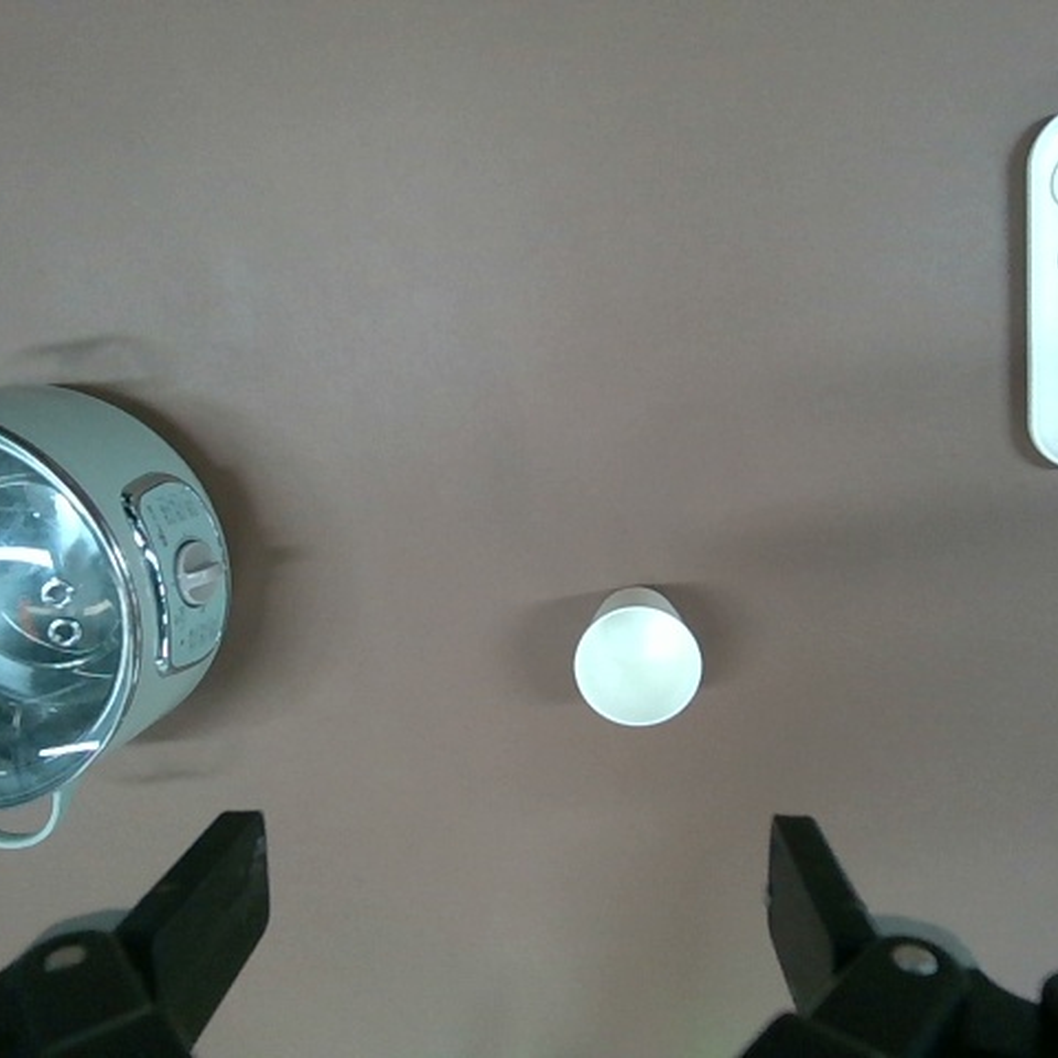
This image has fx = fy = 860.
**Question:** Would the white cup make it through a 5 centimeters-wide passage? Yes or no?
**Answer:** no

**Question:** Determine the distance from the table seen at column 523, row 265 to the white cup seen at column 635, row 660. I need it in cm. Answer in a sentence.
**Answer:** distance from the table to the white cup is roughly 26.3 centimeters

